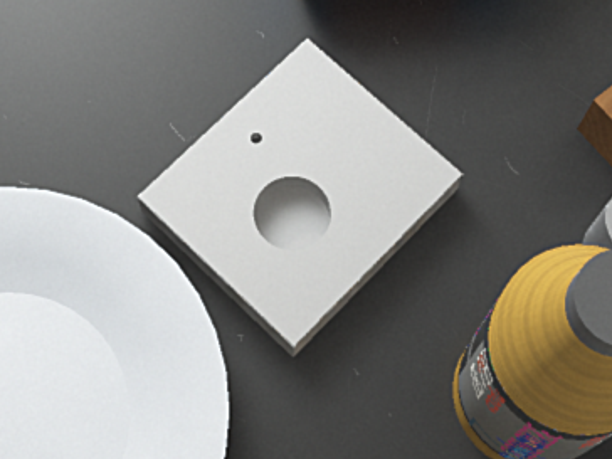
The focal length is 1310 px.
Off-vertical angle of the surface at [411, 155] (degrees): 90
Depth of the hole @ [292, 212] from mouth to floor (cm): 1.2
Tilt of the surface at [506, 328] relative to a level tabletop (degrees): 60
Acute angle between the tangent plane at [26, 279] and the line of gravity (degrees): 66
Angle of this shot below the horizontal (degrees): 73
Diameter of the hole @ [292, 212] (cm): 3.2
